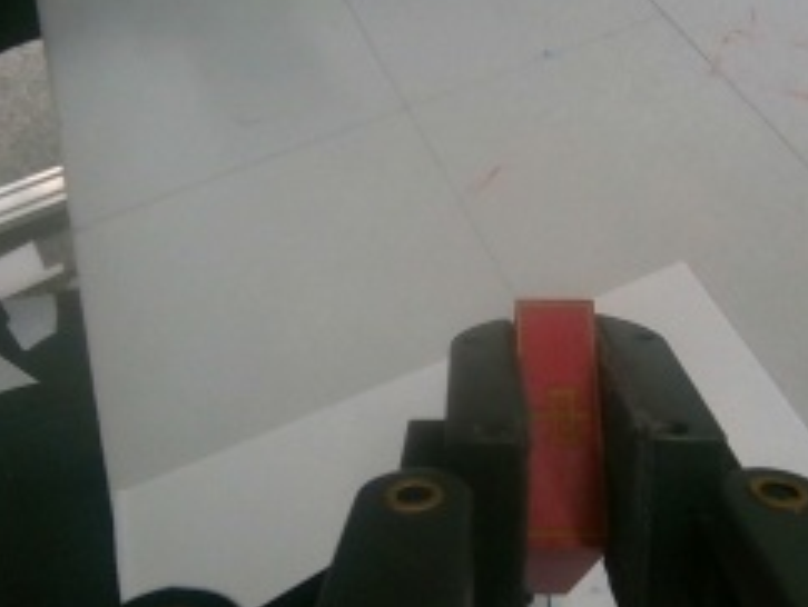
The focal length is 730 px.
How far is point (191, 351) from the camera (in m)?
0.188
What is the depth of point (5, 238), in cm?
113.8
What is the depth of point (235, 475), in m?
0.168
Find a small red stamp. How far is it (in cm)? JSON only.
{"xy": [559, 431], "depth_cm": 9.5}
